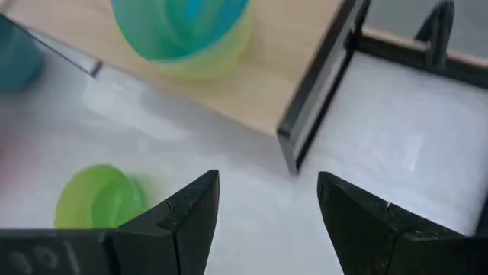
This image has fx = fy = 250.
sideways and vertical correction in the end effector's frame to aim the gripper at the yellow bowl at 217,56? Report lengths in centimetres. Shift 3 centimetres left and 5 centimetres up.
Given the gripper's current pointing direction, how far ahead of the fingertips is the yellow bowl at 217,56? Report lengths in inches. Approx. 5 inches.
